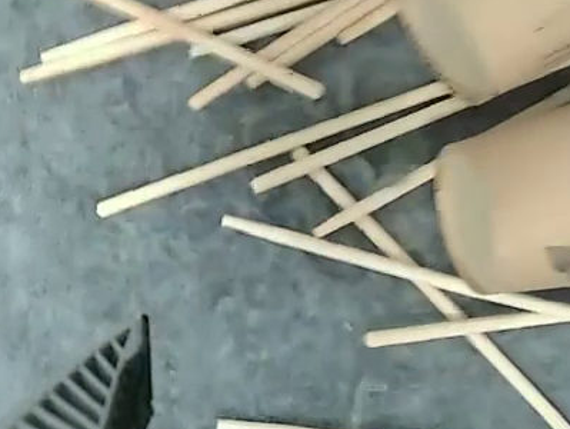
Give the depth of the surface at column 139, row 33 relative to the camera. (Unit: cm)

approximately 21.4cm

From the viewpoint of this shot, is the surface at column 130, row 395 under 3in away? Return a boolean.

false

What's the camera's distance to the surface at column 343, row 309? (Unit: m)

approximately 0.229m

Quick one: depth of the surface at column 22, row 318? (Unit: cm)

approximately 21.6cm

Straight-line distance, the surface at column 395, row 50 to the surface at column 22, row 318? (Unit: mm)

approximately 156mm

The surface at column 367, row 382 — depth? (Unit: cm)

approximately 23.3cm

